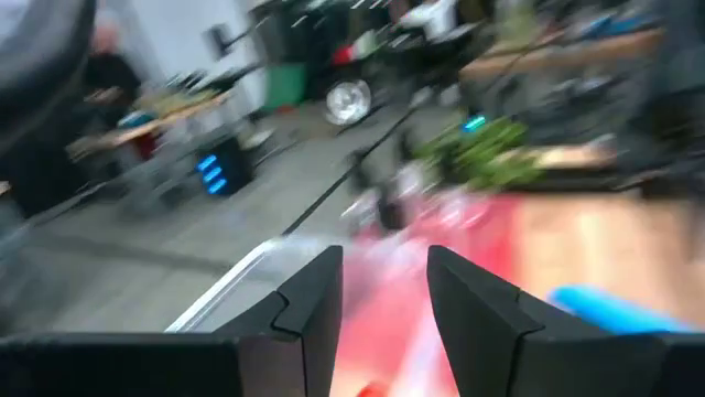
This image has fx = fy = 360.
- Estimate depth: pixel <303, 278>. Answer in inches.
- 3.2 inches
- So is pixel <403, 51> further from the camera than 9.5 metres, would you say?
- no
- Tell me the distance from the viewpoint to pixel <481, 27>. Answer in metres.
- 3.357 metres
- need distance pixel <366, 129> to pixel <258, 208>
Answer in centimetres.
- 179.9 centimetres
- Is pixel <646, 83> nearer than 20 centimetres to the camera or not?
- no
